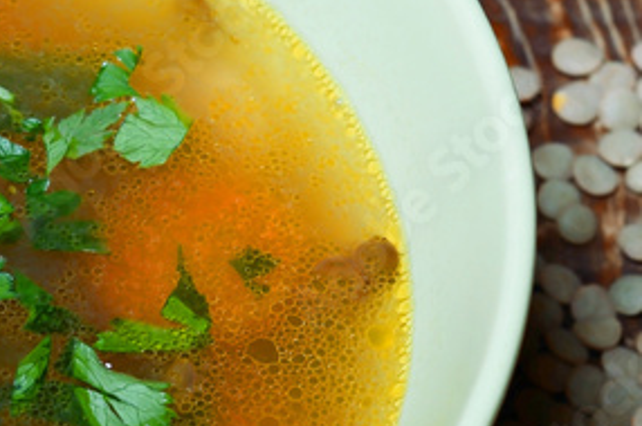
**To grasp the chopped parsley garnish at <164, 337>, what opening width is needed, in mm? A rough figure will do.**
In reality, the chopped parsley garnish at <164, 337> is 12 mm wide.

